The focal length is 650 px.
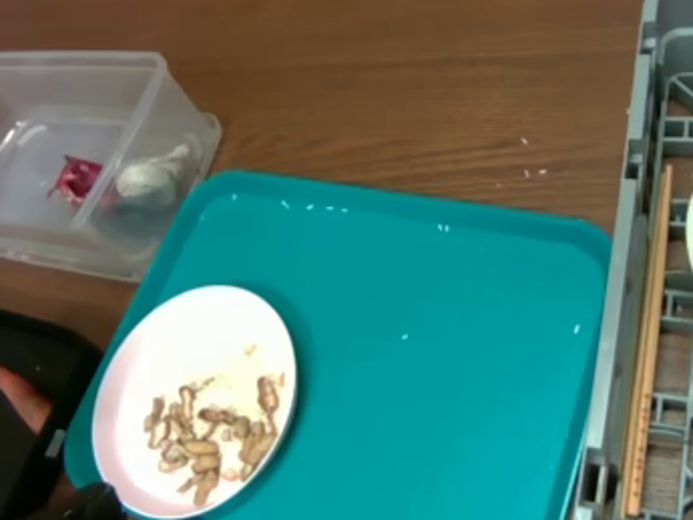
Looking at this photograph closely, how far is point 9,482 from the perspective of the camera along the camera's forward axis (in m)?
0.595

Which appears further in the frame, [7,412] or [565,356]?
[7,412]

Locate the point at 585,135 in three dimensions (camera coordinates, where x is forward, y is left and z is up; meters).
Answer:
(0.511, -0.194, 0.101)

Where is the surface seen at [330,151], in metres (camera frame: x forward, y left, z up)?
(0.620, 0.012, 0.101)

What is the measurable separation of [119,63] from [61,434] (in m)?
0.337

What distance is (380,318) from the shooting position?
0.512m

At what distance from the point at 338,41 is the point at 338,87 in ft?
0.210

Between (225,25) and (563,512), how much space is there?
25.12 inches

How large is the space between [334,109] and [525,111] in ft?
0.621

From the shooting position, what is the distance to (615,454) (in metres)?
0.349

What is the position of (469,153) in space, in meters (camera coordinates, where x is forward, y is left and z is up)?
(0.552, -0.106, 0.091)

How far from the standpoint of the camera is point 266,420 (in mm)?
502

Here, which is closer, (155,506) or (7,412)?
(155,506)

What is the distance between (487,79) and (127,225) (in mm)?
346

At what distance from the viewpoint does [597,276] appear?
451 millimetres

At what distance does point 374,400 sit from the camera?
18.99 inches

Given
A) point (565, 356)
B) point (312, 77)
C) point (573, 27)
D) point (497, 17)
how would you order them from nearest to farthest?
point (565, 356)
point (573, 27)
point (497, 17)
point (312, 77)

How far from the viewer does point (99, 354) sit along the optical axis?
2.003ft

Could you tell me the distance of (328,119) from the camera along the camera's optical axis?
0.640m

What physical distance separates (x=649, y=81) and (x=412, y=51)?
28.2 centimetres

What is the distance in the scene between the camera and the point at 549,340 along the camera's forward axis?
0.444 m

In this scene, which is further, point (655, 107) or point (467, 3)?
point (467, 3)

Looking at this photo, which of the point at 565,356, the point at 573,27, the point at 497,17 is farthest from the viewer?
the point at 497,17
